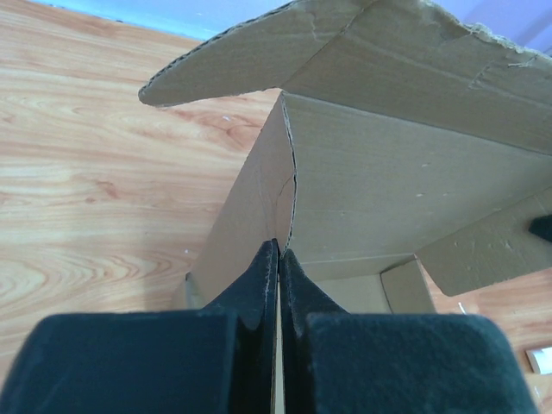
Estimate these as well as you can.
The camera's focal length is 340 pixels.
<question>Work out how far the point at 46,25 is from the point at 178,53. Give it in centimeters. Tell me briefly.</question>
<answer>14.6 cm or so.</answer>
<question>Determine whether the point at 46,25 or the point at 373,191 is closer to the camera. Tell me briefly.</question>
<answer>The point at 373,191 sits closer.</answer>
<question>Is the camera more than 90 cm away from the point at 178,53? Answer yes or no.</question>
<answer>No.</answer>
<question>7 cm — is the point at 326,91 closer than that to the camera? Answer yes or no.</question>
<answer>No.</answer>
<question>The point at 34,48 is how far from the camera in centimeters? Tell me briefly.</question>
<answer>It's about 36.3 cm away.</answer>
